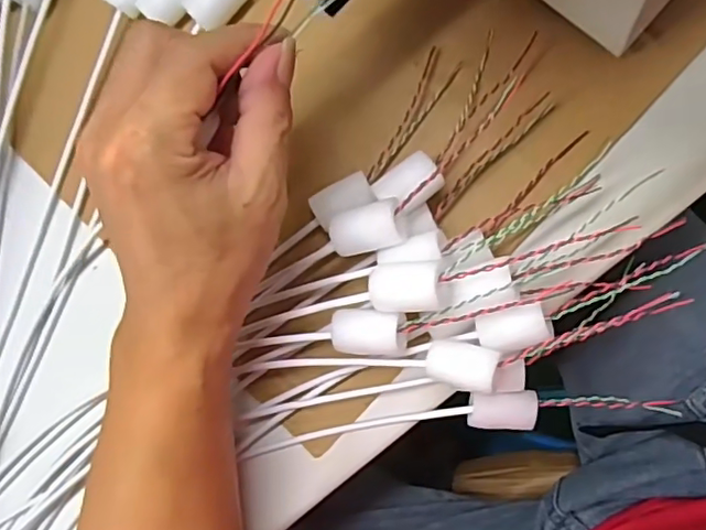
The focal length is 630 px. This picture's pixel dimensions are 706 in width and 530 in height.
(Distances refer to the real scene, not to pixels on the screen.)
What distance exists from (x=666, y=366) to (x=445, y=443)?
490mm

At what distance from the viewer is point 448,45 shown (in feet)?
1.109

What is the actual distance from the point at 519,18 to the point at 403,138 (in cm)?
8.6

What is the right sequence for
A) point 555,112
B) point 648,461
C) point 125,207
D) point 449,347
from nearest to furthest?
point 125,207 → point 449,347 → point 555,112 → point 648,461

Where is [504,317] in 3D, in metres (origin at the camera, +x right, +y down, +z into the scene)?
(0.072, 0.025, 0.293)

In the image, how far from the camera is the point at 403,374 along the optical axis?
0.334m

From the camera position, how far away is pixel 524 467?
1.972 feet

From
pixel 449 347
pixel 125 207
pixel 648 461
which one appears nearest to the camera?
pixel 125 207

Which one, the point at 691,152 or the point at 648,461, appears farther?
the point at 648,461

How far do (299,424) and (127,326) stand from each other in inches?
4.19

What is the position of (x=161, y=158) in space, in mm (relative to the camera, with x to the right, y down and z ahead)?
(-68, -38, 235)

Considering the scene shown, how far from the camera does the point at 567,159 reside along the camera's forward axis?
317mm

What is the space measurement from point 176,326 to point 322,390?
3.91 inches

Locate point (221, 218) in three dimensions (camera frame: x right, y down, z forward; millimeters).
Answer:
(-50, -18, 249)

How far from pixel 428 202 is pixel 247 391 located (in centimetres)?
14.2

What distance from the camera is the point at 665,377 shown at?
0.437m

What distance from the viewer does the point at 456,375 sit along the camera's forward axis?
0.286 m

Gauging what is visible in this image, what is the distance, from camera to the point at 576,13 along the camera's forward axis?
0.316 meters

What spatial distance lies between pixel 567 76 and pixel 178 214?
0.206m

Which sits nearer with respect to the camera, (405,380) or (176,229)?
(176,229)

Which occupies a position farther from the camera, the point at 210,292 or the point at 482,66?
the point at 482,66

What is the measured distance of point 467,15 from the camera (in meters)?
0.335

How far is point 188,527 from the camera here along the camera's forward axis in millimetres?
284
